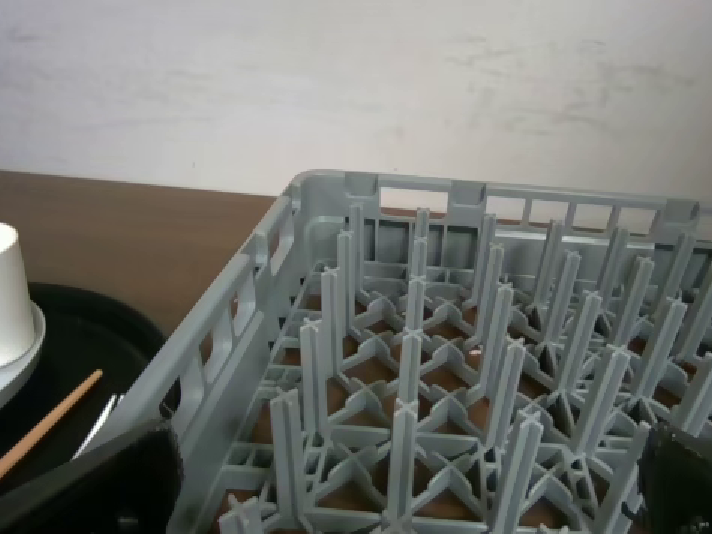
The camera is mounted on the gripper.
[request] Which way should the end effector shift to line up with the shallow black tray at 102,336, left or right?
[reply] Left.
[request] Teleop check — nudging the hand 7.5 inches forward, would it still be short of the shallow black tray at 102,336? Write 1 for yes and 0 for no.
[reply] 1
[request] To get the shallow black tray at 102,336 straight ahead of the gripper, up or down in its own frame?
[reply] Down.
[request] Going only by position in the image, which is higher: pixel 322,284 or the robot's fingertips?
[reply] Pixel 322,284.
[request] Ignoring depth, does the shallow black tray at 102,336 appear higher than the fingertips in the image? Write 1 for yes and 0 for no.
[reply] 1.
